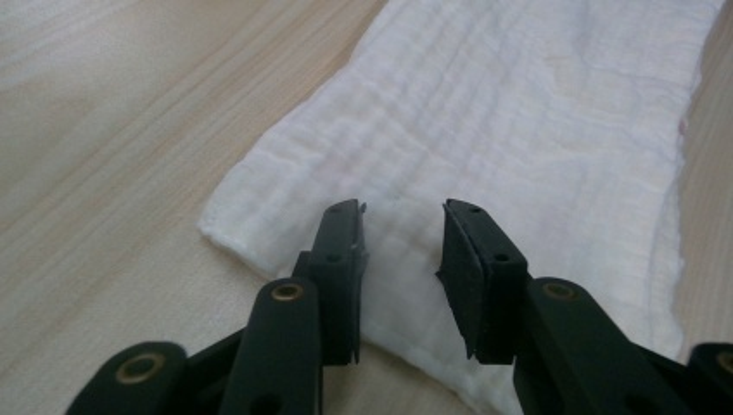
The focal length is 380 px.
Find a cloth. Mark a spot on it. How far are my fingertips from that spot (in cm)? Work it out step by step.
Where the fingertips would meet: at (398, 232), depth ≈ 11.4 cm
Cloth: at (502, 106), depth ≈ 15.2 cm
Forward = object depth − fingertip depth = 15.2 − 11.4 = 3.8 cm
Right of the fingertips ≈ 4.5 cm
Down from the fingertips ≈ -4.9 cm
Straight-line distance = √(forward² + right² + down²) = √(3.8² + 4.5² + (-4.9)²) = 7.7 cm
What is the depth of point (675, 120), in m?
0.16
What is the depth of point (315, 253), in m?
0.08
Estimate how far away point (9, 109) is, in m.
0.12
